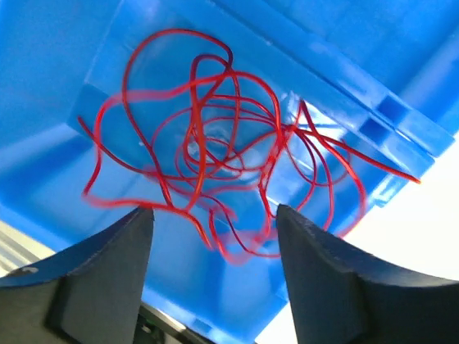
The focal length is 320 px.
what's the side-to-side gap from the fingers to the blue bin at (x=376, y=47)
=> 0.113m right to line up with the blue bin at (x=376, y=47).
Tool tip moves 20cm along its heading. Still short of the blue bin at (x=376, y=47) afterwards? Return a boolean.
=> False
